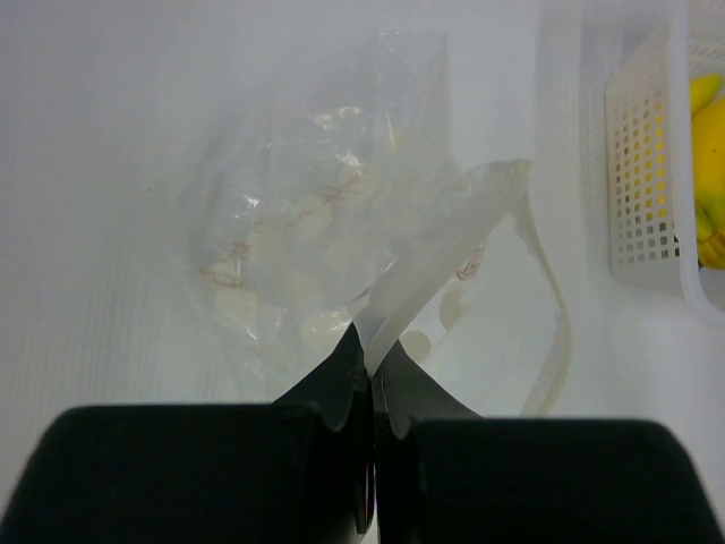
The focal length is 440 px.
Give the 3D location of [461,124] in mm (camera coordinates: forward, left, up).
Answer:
(371, -78, 125)

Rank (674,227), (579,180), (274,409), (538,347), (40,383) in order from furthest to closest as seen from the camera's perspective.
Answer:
1. (579,180)
2. (538,347)
3. (674,227)
4. (40,383)
5. (274,409)

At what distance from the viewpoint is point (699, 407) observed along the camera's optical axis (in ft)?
1.384

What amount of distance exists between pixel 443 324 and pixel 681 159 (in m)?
0.203

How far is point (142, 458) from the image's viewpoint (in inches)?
1.26

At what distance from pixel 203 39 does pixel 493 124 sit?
0.239 metres

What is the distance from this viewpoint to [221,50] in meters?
0.319

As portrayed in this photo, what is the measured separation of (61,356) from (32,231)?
3.20 inches

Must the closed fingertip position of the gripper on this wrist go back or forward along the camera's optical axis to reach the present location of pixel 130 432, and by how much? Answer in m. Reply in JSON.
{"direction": "back", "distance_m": 0.116}

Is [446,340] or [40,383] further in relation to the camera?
[446,340]

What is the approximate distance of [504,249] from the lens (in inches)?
14.69

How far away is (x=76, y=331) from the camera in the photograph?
11.05 inches

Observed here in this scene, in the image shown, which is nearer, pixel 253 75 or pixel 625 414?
pixel 253 75

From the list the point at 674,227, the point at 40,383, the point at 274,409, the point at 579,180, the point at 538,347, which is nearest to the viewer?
the point at 274,409

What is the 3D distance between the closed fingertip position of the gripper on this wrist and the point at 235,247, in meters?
0.191

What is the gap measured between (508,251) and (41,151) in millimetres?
347

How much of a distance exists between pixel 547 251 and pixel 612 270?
0.234 ft

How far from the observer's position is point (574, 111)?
405mm

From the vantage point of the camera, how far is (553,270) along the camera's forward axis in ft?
1.266

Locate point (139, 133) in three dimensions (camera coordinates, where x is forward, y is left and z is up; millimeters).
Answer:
(299, 156, 95)

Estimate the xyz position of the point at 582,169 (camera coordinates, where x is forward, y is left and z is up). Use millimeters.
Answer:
(403, -197, 95)

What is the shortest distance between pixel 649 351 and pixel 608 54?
0.937 feet

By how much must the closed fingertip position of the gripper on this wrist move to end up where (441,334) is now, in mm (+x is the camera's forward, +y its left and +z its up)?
(203, -57, -30)

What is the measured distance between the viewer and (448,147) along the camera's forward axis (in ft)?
1.200

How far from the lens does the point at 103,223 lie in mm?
290

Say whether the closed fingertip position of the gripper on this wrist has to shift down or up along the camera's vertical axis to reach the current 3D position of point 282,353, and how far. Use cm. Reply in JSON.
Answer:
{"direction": "down", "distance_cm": 3.8}

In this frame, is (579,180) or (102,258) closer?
(102,258)
